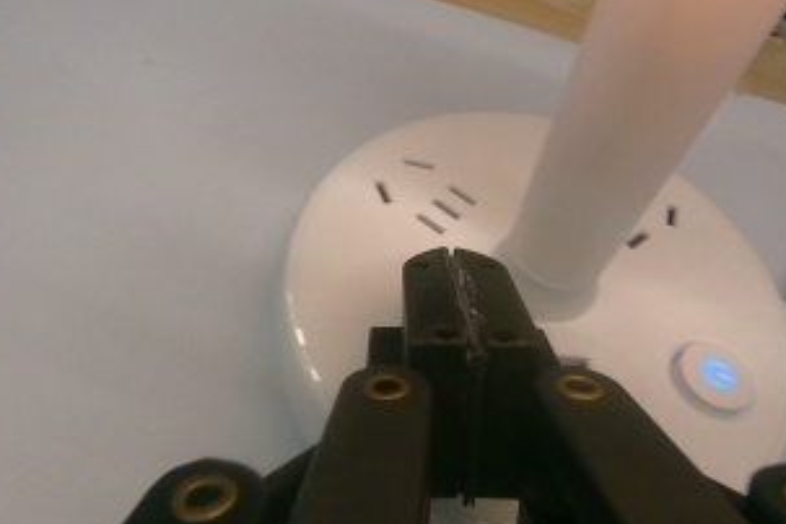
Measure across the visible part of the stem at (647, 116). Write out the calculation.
Actual size ≈ 2.1 cm
Opposite edges: (574, 67), (688, 144)
Size in the image = √((688 − 574)² + (144 − 67)²) = 138 px
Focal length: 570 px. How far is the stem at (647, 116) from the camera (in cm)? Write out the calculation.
Depth = focal length × actual size / size in the image = 570 × 2.1 / 138 = 8.7 cm
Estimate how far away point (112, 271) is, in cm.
15.1
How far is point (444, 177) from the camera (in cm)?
14.1
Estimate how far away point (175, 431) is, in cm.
12.8
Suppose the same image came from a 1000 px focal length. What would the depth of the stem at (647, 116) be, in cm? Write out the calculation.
Depth = focal length × actual size / size in the image = 1000 × 2.1 / 138 = 15.2 cm
